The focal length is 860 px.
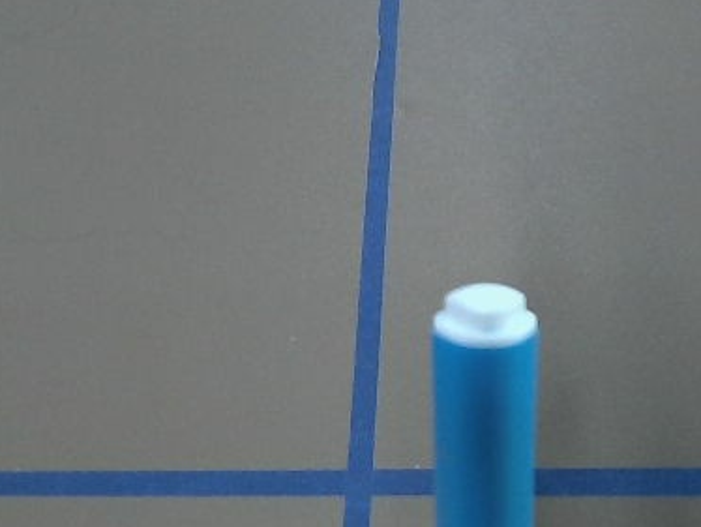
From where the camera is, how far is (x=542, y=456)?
0.310m

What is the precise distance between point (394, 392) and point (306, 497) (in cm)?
5.2

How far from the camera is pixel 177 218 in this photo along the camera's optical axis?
1.309ft

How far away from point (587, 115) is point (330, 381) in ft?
0.527

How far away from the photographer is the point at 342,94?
410mm

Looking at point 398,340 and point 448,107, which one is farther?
point 448,107

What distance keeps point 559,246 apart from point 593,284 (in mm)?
22

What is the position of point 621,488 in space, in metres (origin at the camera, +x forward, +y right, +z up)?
(0.298, 0.096, -0.080)

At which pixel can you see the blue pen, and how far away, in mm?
[482, 516], 139 mm

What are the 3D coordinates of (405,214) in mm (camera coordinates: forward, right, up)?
(372, 24, 21)

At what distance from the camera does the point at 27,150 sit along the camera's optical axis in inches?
17.28

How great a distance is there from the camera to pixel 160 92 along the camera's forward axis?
437 mm

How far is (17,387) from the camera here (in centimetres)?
37.6

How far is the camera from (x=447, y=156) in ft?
1.250

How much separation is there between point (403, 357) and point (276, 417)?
0.055m

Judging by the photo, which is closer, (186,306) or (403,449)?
(403,449)

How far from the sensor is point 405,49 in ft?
1.358

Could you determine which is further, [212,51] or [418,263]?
[212,51]
